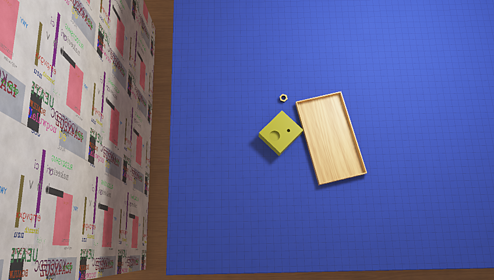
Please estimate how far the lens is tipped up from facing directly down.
~15°
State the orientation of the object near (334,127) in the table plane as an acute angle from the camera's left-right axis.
~76°
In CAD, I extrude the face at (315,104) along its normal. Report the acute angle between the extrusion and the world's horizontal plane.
~90°
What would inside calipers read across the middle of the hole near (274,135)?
~0.027 m
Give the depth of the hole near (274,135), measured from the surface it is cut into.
~0.007 m
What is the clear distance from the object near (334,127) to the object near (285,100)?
~0.024 m
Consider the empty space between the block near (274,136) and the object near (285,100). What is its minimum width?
~0.034 m
